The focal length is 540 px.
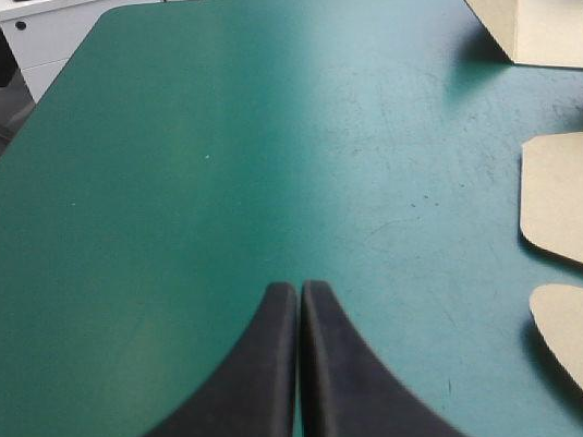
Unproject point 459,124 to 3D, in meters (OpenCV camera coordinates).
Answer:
(0.135, -0.075, 0.428)

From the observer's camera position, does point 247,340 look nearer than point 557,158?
Yes

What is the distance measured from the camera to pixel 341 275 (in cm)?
32.7

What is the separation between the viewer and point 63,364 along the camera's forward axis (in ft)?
1.01

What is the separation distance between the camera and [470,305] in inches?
11.93

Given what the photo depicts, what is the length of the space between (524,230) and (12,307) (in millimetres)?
317

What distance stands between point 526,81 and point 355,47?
17.0cm

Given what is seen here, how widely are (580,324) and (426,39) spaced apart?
13.85 inches

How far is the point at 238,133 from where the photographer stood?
0.45 metres

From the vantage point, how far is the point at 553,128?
0.41 meters

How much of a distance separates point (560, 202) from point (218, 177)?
239mm

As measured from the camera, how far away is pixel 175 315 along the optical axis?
0.32m

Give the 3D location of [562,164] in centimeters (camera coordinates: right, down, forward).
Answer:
(18.9, -3.8, 37.5)

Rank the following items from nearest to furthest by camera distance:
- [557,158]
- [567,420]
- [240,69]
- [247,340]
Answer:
[247,340]
[567,420]
[557,158]
[240,69]

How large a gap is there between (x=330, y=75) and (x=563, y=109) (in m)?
0.20

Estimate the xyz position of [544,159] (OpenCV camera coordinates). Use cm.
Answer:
(17.9, -4.2, 38.0)

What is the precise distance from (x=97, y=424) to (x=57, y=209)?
182mm

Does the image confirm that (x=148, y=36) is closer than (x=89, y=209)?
No

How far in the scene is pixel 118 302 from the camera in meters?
0.34

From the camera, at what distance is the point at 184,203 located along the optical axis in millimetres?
396

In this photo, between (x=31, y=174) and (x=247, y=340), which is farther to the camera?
(x=31, y=174)

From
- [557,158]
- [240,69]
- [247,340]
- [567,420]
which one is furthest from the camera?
[240,69]

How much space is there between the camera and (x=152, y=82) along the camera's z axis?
1.756ft
